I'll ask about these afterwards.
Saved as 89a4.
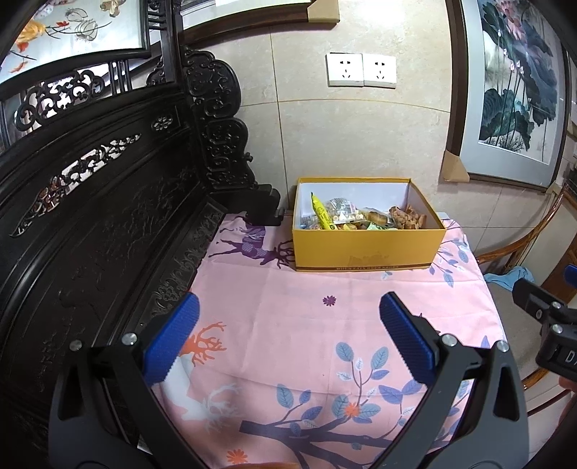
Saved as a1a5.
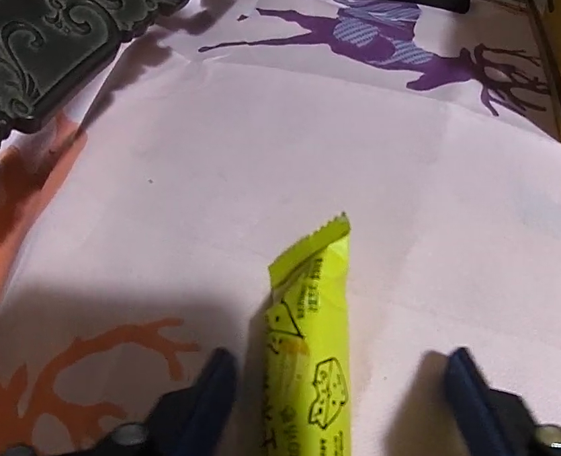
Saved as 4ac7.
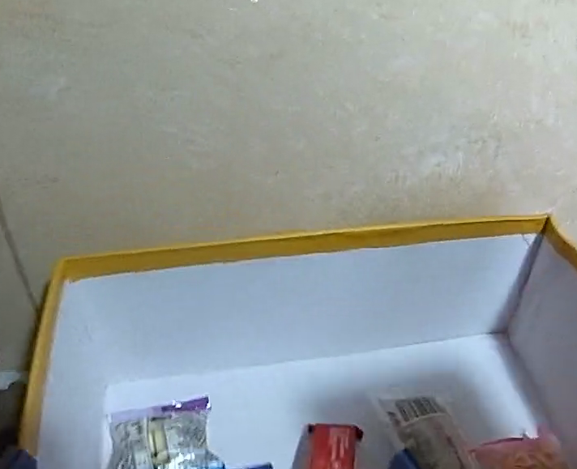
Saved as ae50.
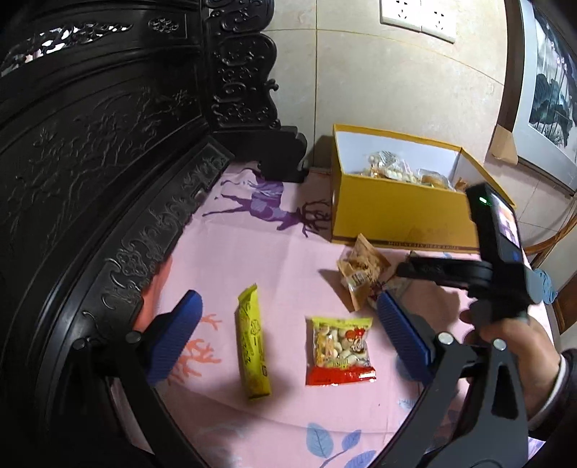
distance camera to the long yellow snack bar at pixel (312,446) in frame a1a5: 9 cm
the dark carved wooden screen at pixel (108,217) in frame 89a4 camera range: 26 cm
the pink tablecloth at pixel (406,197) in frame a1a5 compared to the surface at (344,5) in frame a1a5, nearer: The pink tablecloth at pixel (406,197) in frame a1a5
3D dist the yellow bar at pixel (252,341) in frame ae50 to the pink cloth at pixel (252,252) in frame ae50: 14 cm
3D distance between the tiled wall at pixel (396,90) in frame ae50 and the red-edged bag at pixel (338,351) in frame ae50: 48 cm
